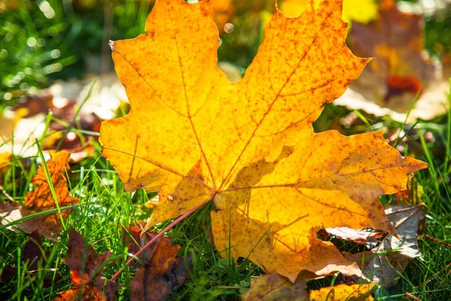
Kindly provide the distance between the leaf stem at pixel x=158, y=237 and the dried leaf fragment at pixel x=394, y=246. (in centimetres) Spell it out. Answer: Twelve centimetres
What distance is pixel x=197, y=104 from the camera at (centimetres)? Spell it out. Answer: Thirty-five centimetres
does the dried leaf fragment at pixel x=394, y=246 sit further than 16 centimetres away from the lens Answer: Yes
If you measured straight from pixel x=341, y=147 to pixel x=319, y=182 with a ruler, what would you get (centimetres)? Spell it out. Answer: Two centimetres
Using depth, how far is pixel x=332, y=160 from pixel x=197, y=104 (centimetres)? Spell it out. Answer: Seven centimetres
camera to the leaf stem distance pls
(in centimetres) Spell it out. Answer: Thirty-five centimetres
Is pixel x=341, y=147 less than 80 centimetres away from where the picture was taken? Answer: Yes
